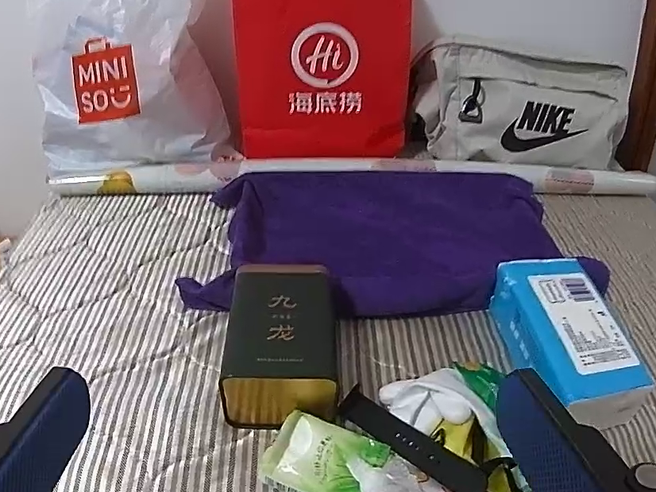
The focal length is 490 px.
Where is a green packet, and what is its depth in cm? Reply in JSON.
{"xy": [309, 453], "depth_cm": 29.4}
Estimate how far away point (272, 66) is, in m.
0.600
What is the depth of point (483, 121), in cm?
61.5
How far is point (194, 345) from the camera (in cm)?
41.2
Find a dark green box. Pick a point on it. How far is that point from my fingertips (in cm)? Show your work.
Where the fingertips would meet: pixel (294, 360), depth ≈ 13.1 cm
Dark green box: pixel (278, 349), depth ≈ 32.4 cm
Forward = object depth − fingertip depth = 32.4 − 13.1 = 19.3 cm
Right of the fingertips ≈ -1.1 cm
Down from the fingertips ≈ 4.4 cm
Total distance = √(forward² + right² + down²) = √(19.3² + (-1.1)² + 4.4²) = 19.8 cm
